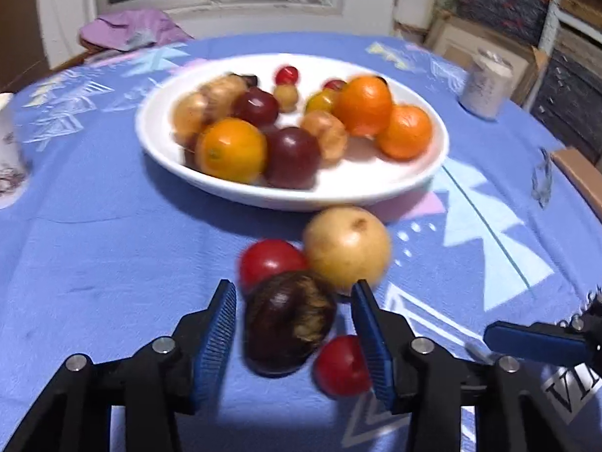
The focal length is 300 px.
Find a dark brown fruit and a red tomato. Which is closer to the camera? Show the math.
Dark brown fruit: pixel (287, 322), depth ≈ 10.7 cm
Red tomato: pixel (270, 260), depth ≈ 13.5 cm
Comparison: 10.7 < 13.5
Closer: dark brown fruit
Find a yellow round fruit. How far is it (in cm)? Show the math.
Location: (346, 247)
Opposite edges: (311, 219), (384, 275)
Apparent size = √((384 - 311)² + (275 - 219)²) = 92 px
True size ≈ 4.5 cm
Depth = focal length · true size / apparent size = 300 · 4.5 / 92 = 14.7 cm
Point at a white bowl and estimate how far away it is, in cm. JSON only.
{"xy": [424, 174], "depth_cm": 17.2}
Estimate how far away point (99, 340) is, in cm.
12.1
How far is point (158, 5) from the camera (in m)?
1.048
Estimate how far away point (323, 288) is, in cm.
11.6
